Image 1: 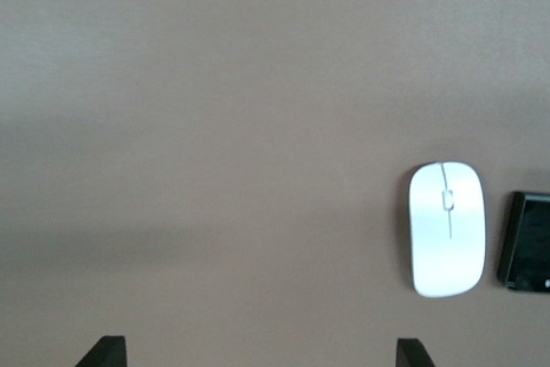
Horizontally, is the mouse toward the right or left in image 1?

right

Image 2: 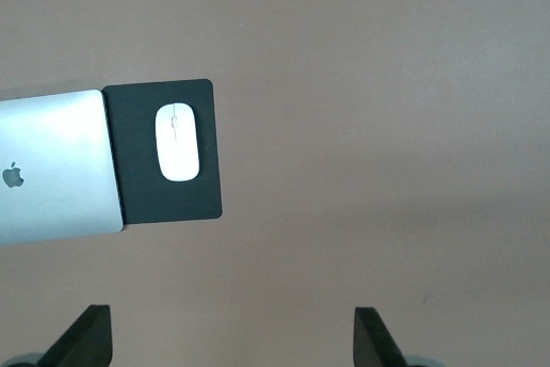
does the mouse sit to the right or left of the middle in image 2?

left

